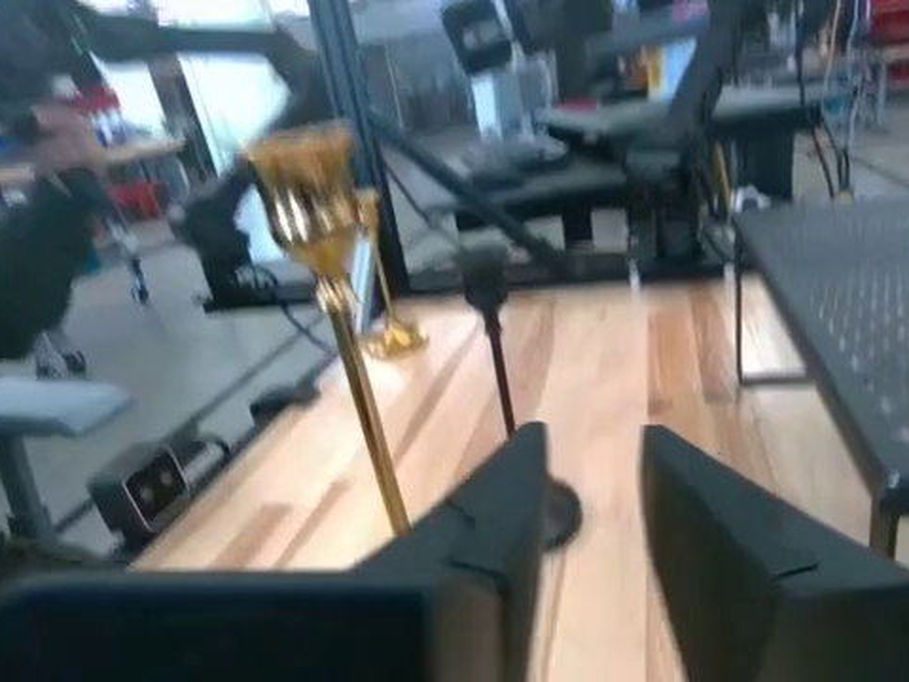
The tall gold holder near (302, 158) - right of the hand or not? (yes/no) No
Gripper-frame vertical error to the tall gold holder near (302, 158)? Up 4.6 centimeters
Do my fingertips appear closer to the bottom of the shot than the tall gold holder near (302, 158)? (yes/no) Yes
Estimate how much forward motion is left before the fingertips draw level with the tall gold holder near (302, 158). Around 6.3 centimeters
